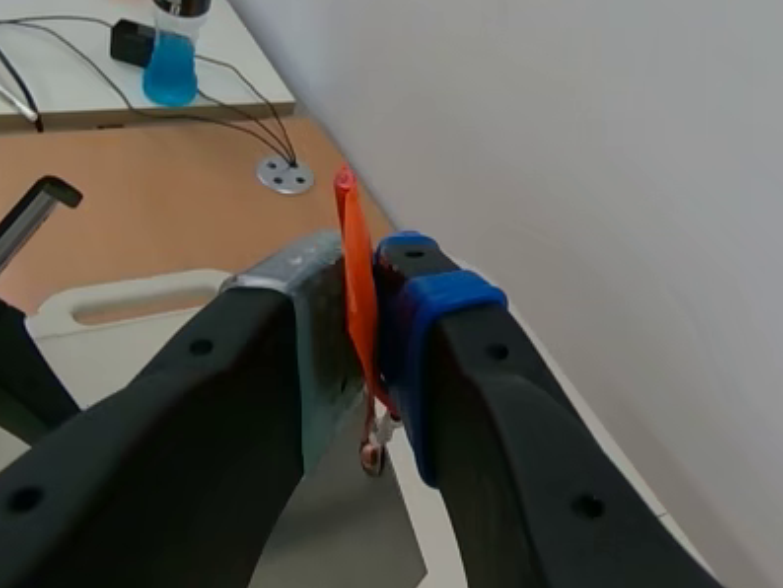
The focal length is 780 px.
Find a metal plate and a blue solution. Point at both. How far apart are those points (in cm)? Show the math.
Metal plate: at (284, 178), depth ≈ 98.3 cm
Blue solution: at (170, 81), depth ≈ 98.6 cm
Difference in the image plane ≈ 19.4 cm
Depth difference = 98.6 - 98.3 = 0.3 cm
Straight-line distance = √(difference in the image plane² + depth difference²) = √(19.4² + 0.3²) = 19.4 cm
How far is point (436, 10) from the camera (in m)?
0.860
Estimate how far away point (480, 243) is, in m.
0.871
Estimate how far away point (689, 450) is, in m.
0.691
